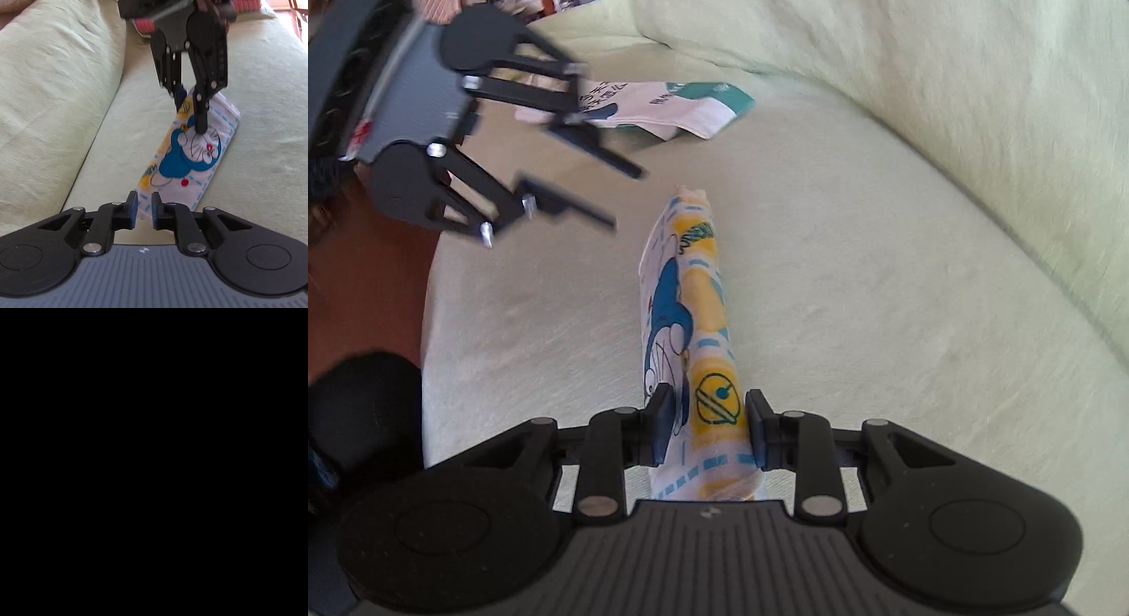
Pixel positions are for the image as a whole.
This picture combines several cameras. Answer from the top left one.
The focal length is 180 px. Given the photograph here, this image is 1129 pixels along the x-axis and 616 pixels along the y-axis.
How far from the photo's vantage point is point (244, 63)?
0.32m

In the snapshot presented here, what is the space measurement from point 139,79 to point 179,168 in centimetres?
39.7

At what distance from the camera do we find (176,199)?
20.3 cm

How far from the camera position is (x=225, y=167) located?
245 mm

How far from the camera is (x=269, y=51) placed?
0.946ft

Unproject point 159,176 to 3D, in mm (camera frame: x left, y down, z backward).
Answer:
(-6, 25, -199)

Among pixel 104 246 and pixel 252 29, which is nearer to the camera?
pixel 104 246

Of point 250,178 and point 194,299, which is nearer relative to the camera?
point 194,299

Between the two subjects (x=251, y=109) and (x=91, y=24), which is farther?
(x=91, y=24)

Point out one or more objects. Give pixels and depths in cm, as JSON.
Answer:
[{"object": "pale green sofa seat", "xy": [263, 166], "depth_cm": 21.3}, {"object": "shopping bag", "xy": [192, 154], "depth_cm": 20.6}, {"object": "sofa back cushion", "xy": [27, 106], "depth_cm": 30.8}]

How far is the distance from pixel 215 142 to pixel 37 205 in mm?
369

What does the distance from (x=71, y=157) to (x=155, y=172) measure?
0.29m

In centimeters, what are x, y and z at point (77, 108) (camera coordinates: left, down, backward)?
(20.2, -12.0, -42.8)

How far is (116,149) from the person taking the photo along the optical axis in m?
0.40

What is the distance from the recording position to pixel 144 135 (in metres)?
0.37

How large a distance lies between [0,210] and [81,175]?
0.23 m

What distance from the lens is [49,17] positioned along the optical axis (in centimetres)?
32.5

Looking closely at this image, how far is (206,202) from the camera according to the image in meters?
0.24
